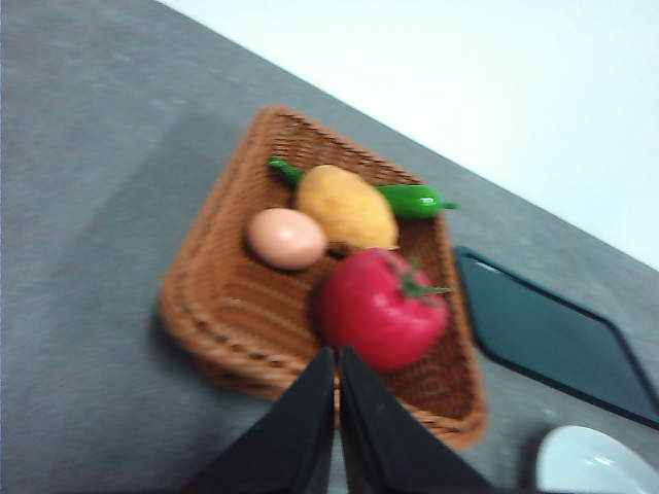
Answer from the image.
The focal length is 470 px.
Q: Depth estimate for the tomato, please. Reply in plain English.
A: Roughly 27.5 cm from the viewpoint.
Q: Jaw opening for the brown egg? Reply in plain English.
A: Close to 5.8 cm.
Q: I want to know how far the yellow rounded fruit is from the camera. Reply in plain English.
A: That's 36.4 cm.
